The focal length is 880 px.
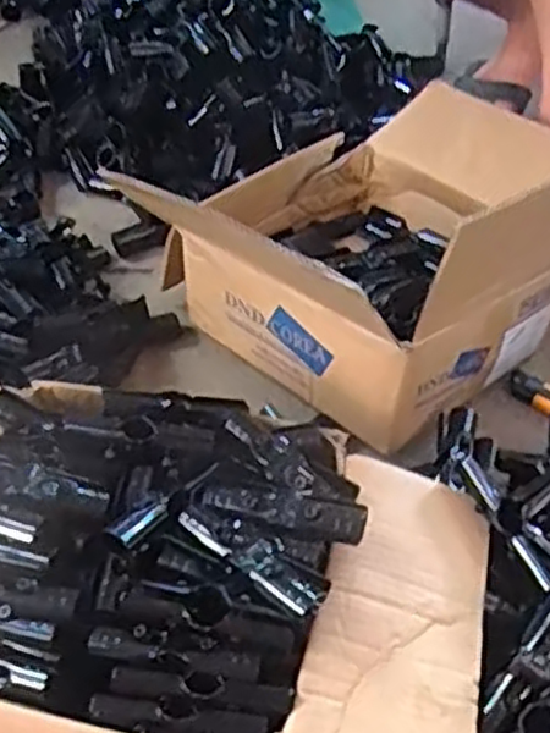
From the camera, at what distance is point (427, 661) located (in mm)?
669

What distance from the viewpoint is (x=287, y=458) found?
2.419 feet

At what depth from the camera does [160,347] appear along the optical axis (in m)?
1.03

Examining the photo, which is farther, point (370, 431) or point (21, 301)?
point (21, 301)

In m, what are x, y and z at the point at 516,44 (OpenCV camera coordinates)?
(0.342, -0.455, 1.282)

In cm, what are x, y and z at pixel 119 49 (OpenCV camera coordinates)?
(-21.5, -43.5, 123.9)

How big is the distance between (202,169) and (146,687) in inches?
29.24

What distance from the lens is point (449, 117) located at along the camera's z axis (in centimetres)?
110.3

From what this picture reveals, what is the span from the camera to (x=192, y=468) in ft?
2.40

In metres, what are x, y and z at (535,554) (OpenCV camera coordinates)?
(0.225, 0.162, 0.747)

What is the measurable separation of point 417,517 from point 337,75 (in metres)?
0.75

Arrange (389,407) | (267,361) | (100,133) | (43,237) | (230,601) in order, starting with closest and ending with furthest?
1. (230,601)
2. (389,407)
3. (267,361)
4. (43,237)
5. (100,133)

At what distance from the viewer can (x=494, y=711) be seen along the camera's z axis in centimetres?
65.4

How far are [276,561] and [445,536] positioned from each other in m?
0.17

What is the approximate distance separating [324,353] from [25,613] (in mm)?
387

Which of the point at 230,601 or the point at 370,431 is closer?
the point at 230,601

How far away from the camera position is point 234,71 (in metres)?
1.17

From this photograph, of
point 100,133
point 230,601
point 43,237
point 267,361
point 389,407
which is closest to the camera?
point 230,601

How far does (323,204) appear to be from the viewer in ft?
3.65

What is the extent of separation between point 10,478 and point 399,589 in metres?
0.33

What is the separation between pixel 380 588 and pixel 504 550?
0.416 ft

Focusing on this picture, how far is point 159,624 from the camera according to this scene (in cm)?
64.5

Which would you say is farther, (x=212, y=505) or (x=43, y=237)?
(x=43, y=237)
